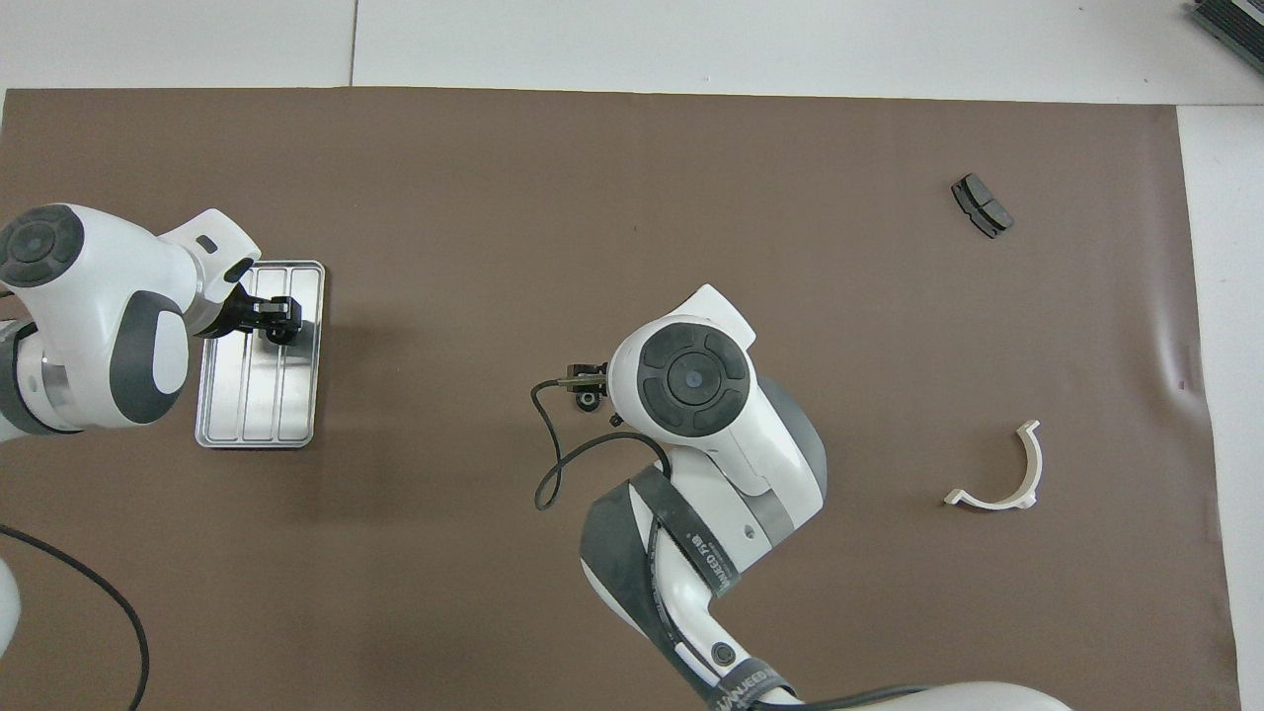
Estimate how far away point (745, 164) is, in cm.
92.1
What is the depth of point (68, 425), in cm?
55.9
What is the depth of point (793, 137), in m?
0.925
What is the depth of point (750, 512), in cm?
44.2
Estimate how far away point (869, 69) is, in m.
0.941
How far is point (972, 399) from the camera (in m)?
0.881
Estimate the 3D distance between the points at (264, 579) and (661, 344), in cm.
67.8
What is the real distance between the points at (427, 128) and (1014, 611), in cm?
99.0
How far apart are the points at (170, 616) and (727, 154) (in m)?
0.913
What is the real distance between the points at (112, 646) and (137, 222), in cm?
53.5
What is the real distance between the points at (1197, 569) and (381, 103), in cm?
122.1
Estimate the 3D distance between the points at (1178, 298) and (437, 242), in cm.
98.1
